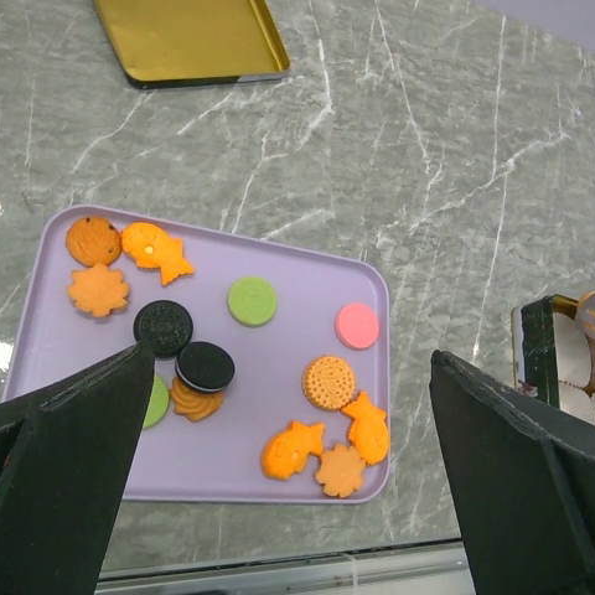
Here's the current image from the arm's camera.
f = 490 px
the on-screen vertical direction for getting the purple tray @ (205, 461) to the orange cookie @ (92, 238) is up
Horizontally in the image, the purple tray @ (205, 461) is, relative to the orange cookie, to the right.
